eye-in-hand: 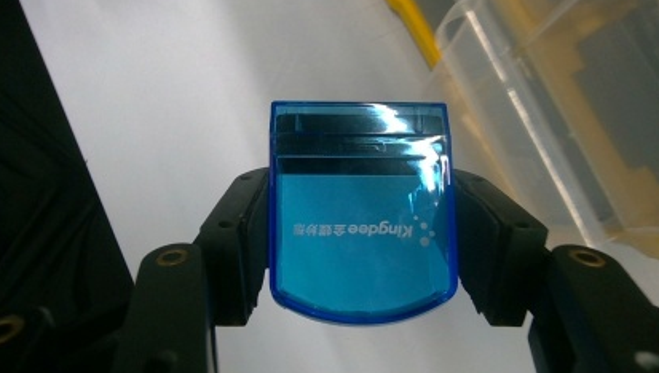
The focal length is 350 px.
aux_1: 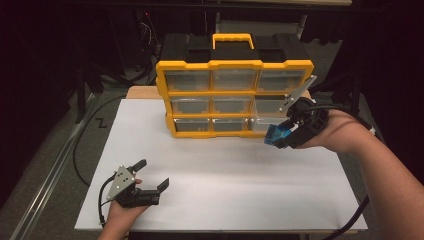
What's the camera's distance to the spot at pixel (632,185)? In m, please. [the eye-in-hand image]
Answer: 0.180 meters
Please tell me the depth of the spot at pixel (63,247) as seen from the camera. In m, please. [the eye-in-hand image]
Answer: 0.350 meters
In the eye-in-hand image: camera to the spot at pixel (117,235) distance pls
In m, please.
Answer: 0.290 meters
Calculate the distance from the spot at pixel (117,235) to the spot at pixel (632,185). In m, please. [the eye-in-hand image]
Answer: 0.357 meters
